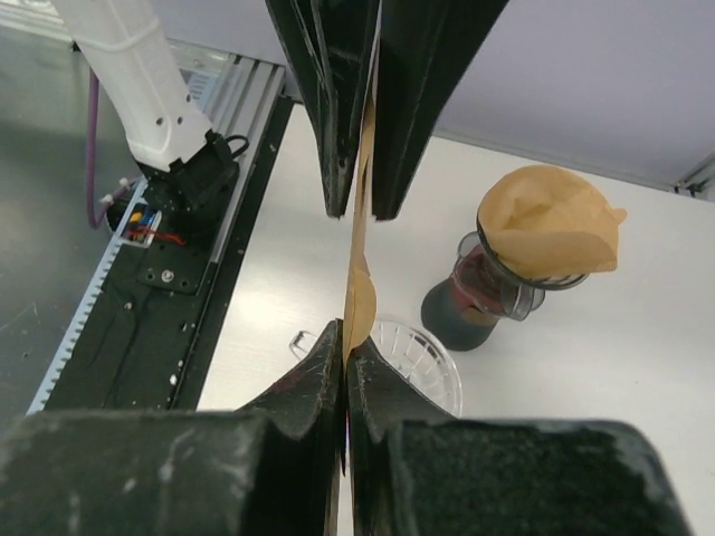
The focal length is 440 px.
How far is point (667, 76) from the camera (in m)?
0.611
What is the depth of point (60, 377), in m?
0.447
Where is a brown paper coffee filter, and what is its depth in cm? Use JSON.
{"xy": [554, 203], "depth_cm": 38.8}
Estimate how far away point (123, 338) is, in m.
0.474
